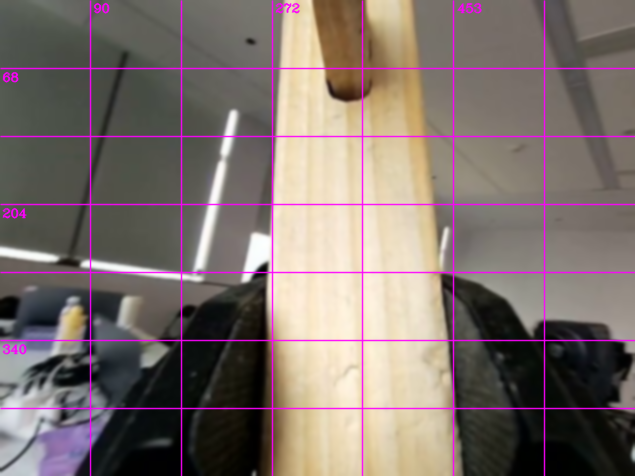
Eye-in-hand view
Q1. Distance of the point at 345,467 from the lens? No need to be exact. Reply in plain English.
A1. The depth is 64 mm.

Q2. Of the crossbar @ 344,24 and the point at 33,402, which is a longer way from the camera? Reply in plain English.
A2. Probably the point at 33,402.

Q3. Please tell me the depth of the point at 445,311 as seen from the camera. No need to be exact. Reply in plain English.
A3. It's 76 mm away.

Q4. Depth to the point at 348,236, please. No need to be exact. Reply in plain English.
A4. 83 mm, roughly.

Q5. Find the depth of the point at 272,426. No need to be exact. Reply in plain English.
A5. The camera is 70 mm from the point at 272,426.

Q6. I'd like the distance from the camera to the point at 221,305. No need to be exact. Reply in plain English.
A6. It's 75 mm away.

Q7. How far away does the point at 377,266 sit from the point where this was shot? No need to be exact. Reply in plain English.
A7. I'd say 79 mm.

